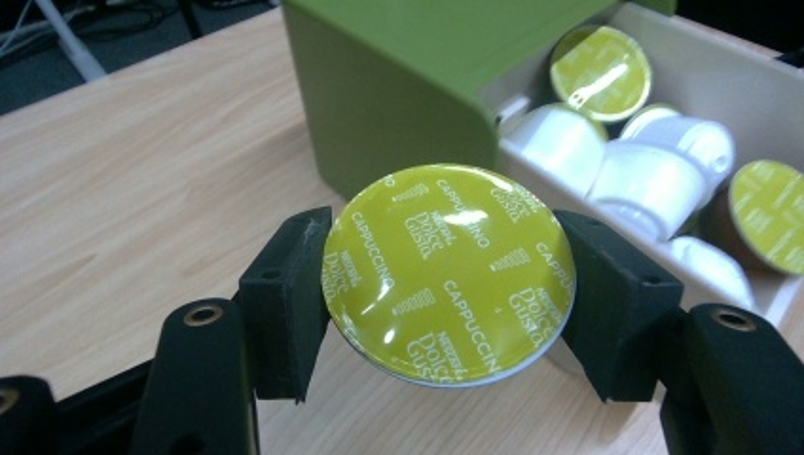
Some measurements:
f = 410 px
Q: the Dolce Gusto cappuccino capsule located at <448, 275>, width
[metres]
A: 0.049 metres.
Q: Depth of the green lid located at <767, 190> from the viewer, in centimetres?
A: 18.0 centimetres.
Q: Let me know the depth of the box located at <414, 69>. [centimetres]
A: 15.4 centimetres.
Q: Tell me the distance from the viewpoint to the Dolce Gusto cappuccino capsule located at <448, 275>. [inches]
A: 3.0 inches.
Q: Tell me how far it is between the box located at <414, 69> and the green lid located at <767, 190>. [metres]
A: 0.164 metres.
